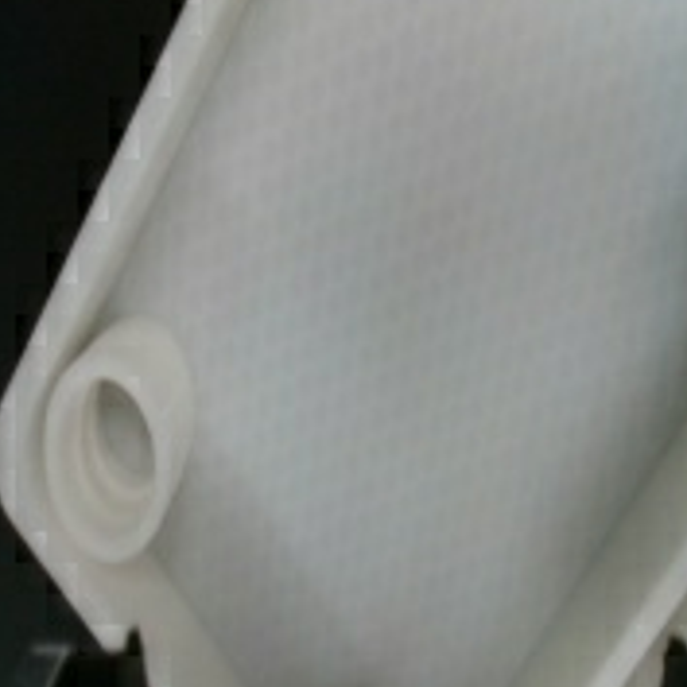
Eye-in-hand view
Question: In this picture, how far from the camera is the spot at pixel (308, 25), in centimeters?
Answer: 17.2 centimetres

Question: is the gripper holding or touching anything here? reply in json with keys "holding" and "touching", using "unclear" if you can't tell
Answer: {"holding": "unclear", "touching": "unclear"}

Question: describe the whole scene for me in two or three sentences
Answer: a pale, off-white panel with a raised rim fills most of the view, seen close up and a bit blurry. there's a round, hollow ring-like piece in its left corner. the background past the edge is very dark.

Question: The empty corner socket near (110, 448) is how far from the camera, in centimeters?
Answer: 18.9 centimetres

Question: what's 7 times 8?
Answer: it's 56

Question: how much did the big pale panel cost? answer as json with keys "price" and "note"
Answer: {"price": null, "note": "can't tell the price from a photo"}

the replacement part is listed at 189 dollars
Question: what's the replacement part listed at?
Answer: 189 dollars

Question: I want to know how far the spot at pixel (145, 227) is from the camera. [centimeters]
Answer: 18.2 centimetres

